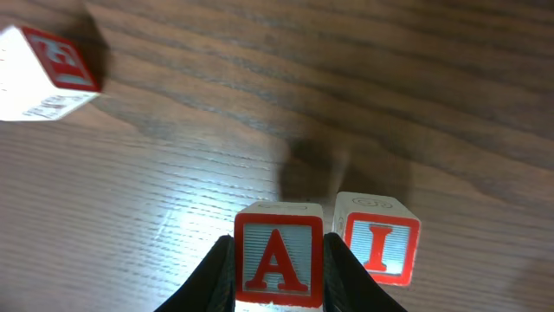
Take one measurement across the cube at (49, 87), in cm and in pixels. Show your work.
Real size ≈ 4.0 cm
Endpoints: (49, 34), (49, 120)
Size in pixels = 120 - 34 = 86 px
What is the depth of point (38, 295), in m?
0.164
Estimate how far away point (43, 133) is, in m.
0.149
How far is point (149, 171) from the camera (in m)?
0.148
